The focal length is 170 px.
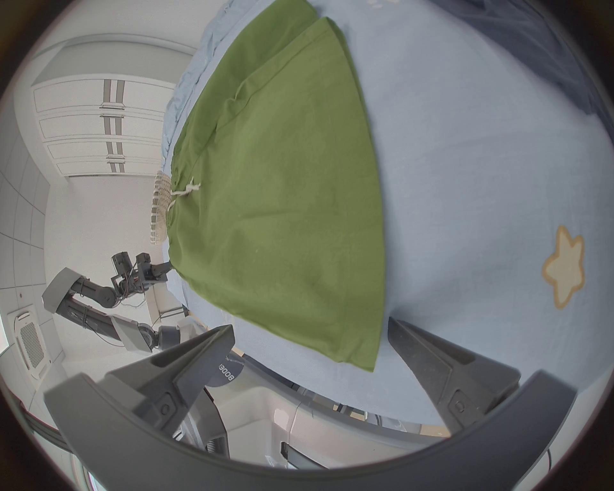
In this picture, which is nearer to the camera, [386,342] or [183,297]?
[386,342]

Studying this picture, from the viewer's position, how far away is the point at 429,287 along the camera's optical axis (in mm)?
71

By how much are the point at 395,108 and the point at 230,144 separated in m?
0.19

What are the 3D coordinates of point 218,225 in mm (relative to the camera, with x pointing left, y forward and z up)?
(107, 191, 25)

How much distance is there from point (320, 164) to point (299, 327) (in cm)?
12.1

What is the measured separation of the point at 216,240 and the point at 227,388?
0.21 metres

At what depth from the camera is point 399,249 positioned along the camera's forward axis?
0.261ft

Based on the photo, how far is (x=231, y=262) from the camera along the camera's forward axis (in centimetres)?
16.0

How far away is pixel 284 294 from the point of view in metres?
0.12

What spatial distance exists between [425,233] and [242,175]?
161mm

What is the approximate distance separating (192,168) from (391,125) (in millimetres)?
318

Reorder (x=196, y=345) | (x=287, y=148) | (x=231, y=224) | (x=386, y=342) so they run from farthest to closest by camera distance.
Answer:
1. (x=231, y=224)
2. (x=287, y=148)
3. (x=386, y=342)
4. (x=196, y=345)

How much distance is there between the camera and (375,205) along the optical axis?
8.4 centimetres

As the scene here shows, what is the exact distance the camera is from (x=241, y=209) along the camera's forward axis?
15.8cm

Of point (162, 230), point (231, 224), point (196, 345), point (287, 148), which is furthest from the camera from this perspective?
point (162, 230)

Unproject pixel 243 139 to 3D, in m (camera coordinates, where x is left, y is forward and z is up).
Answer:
(0.064, 0.149, 0.111)

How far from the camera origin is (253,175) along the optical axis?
14.4cm

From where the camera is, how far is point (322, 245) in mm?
105

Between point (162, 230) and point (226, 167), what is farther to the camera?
point (162, 230)

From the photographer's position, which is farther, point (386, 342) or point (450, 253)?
point (386, 342)

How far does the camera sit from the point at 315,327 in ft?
0.38

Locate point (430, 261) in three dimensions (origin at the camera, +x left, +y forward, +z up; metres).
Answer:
(-0.063, 0.070, -0.008)
